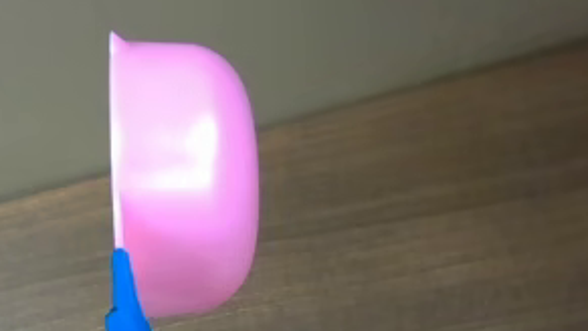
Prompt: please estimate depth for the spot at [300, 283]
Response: ~49.3 cm

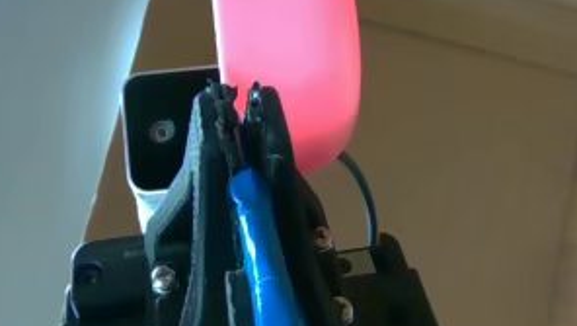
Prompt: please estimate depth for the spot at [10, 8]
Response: ~254.1 cm

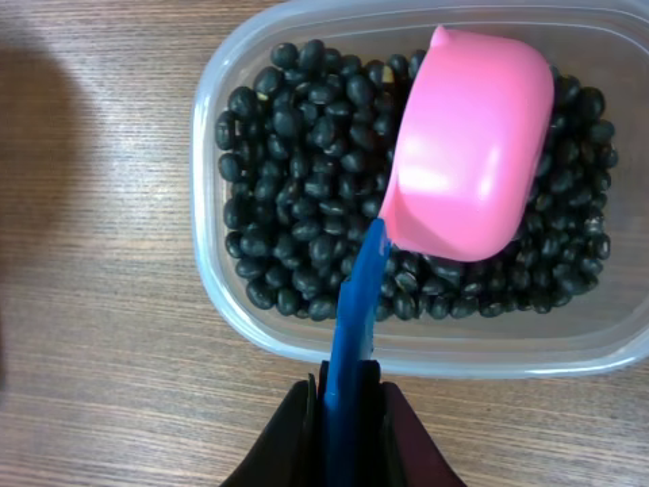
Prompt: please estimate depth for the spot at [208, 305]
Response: ~23.1 cm

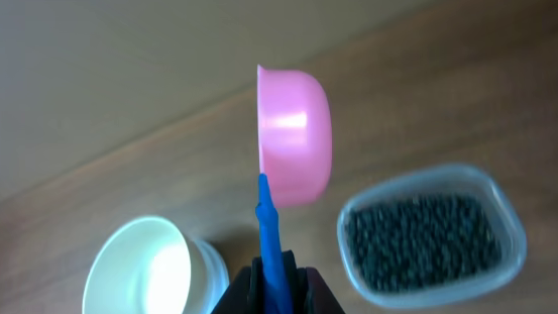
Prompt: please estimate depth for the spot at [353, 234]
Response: ~33.8 cm

